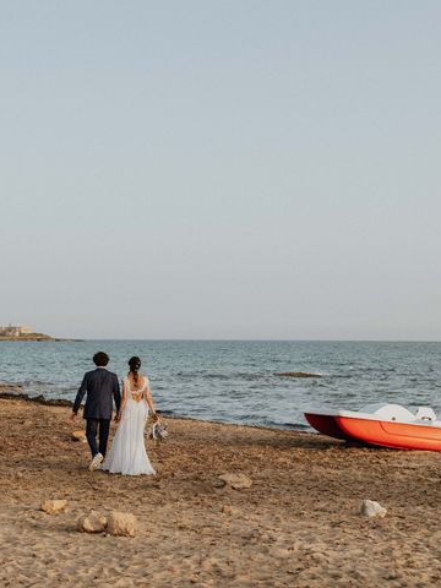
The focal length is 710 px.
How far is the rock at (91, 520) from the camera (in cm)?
762.9
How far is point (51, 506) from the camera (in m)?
8.57
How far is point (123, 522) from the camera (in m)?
7.53
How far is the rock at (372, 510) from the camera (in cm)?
884.4
